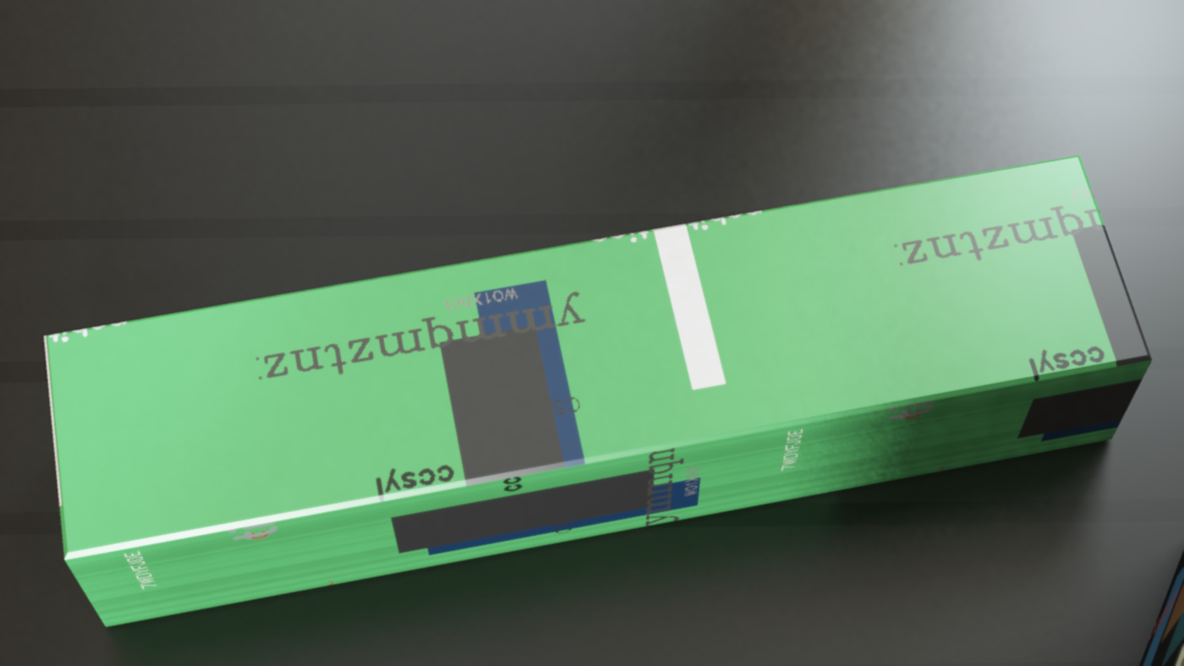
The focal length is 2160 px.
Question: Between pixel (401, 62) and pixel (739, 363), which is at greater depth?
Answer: pixel (401, 62)

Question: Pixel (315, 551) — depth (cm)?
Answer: 39.2

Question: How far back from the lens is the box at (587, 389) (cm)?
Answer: 38.7

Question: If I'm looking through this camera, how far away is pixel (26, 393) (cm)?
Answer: 42.7

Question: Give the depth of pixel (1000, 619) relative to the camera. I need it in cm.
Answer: 40.5

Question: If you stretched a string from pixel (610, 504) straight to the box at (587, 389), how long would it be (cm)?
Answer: 2.6

